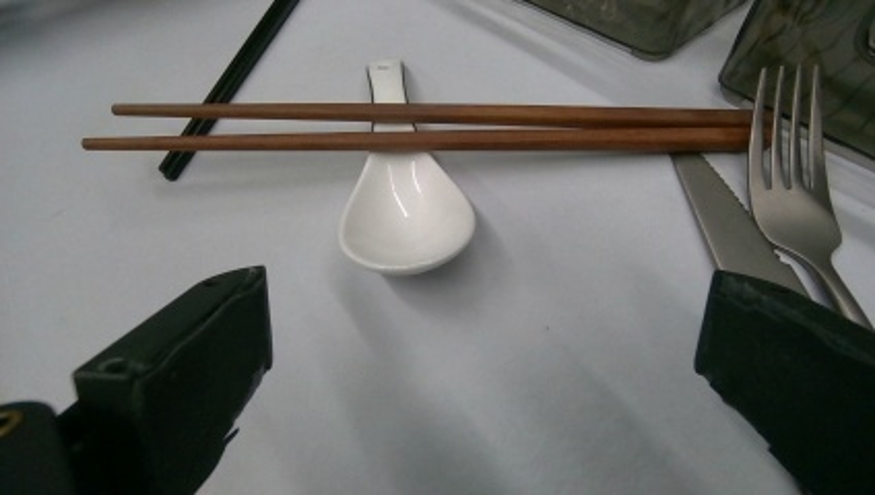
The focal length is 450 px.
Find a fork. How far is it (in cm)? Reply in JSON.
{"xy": [791, 205], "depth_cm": 14.2}
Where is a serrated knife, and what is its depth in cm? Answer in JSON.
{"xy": [741, 252], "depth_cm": 13.5}
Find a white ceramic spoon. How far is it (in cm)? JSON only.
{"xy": [409, 221], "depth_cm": 14.5}
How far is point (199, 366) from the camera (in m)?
0.061
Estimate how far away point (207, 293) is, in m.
0.070
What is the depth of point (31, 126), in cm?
22.5
